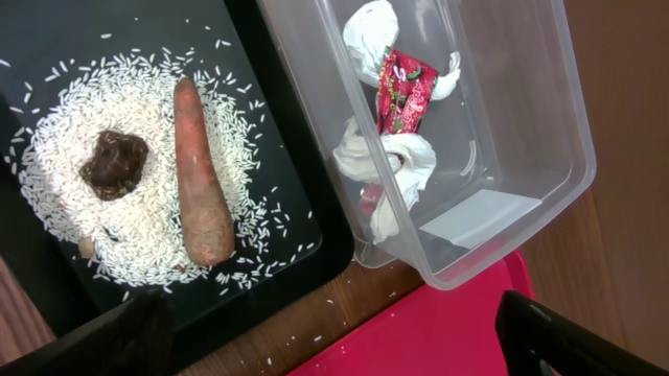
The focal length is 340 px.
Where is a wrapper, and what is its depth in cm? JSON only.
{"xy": [406, 89], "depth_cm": 28.0}
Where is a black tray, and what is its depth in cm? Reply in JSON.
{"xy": [52, 42], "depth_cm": 20.8}
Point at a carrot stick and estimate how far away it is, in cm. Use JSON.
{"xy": [204, 171], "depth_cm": 22.5}
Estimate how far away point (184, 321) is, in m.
0.249
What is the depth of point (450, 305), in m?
0.354
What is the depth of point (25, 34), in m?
0.203
